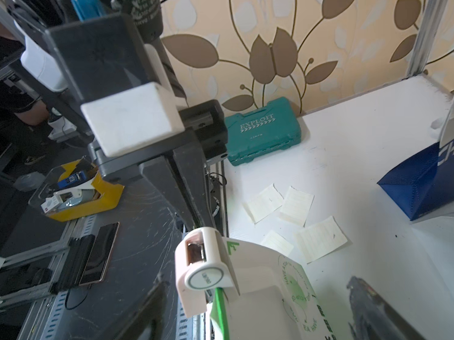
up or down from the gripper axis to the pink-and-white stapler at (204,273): Down.
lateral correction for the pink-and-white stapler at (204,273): Left by 3.2 cm.
